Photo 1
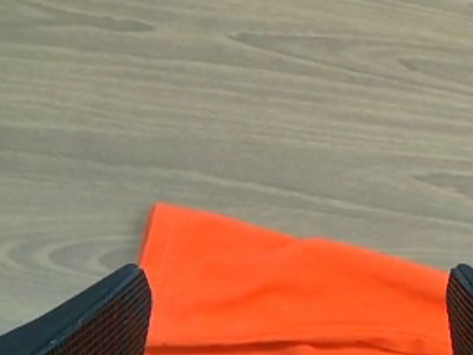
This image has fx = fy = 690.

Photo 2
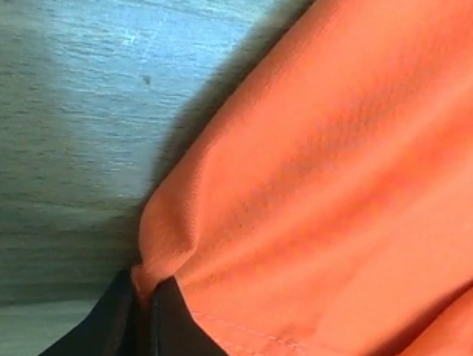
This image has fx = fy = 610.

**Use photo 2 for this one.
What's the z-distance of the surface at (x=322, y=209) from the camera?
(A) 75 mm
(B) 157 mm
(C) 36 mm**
B

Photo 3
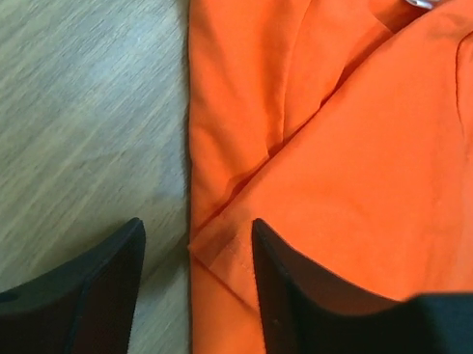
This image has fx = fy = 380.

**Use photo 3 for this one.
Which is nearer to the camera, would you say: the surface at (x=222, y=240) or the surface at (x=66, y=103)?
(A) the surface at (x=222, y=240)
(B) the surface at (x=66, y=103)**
B

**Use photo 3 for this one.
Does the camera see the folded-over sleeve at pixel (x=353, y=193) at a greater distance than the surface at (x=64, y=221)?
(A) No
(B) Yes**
B

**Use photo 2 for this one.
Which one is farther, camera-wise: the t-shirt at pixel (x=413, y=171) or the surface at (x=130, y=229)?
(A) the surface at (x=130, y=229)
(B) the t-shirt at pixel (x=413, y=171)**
B

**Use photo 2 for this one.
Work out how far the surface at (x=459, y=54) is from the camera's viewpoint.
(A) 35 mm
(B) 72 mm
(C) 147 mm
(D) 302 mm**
C

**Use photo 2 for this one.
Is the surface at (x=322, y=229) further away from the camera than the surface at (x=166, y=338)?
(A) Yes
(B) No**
A

